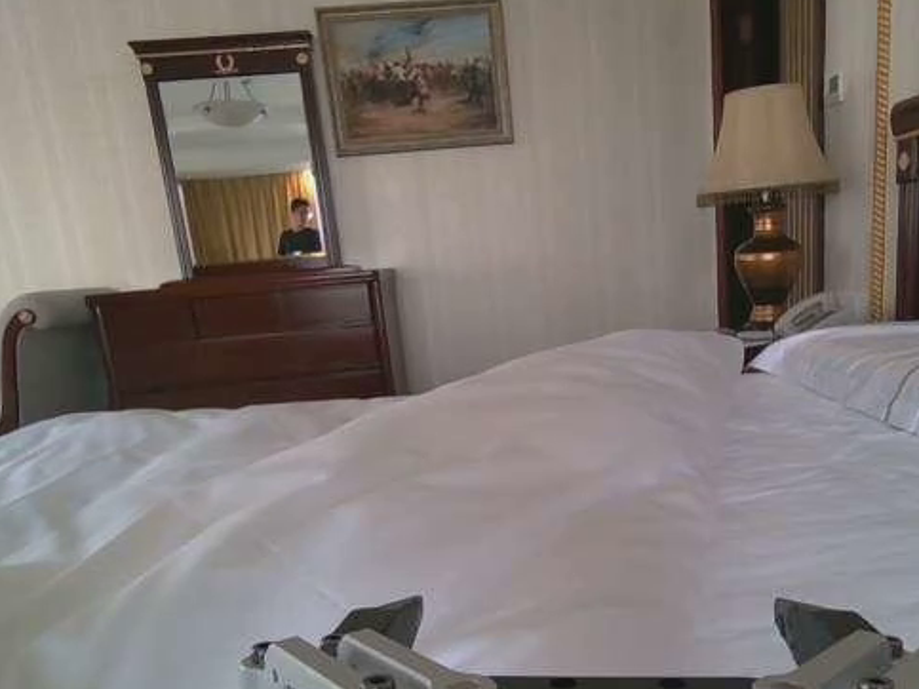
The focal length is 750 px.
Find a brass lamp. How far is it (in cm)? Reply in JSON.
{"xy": [769, 155], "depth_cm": 219.9}
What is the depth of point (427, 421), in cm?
60.6
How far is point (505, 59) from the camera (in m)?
3.354
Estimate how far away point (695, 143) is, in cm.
353.0
